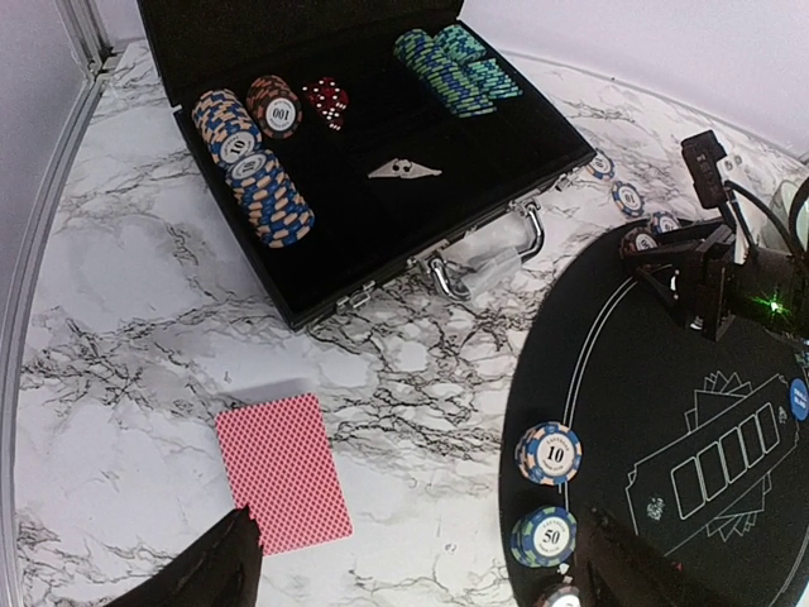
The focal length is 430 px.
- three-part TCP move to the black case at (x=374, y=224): 2.7 cm left, 2.3 cm up and 22.0 cm forward
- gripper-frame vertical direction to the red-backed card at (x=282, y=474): down
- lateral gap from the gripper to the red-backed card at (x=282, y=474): 7.6 cm left
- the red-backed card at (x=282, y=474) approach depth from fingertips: 10.5 cm
